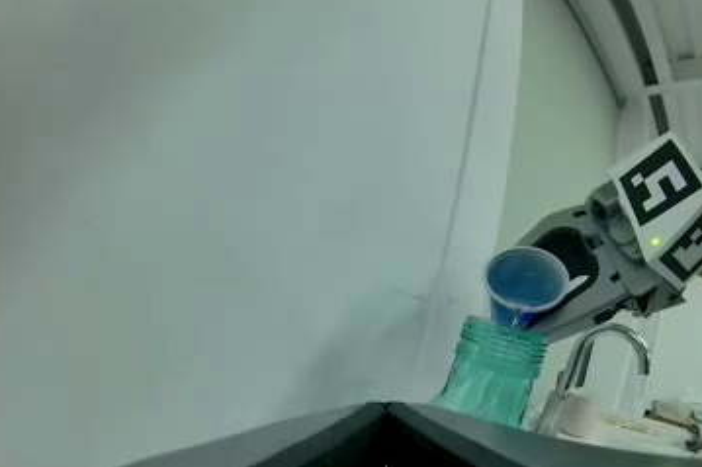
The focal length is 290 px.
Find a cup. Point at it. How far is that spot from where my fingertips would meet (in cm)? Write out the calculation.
Where the fingertips would meet: at (401, 394), depth: about 11.0 cm
Cup: at (526, 284), depth: about 24.7 cm
Forward = object depth - fingertip depth = 24.7 - 11.0 = 13.7 cm
Right of the fingertips: about 12.2 cm
Down from the fingertips: about -3.1 cm
Distance = sqrt(forward^2 + right^2 + down^2) = sqrt(13.7^2 + 12.2^2 + (-3.1)^2) = 18.6 cm
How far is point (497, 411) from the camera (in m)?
0.17
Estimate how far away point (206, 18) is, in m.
0.17
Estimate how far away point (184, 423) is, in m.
0.18
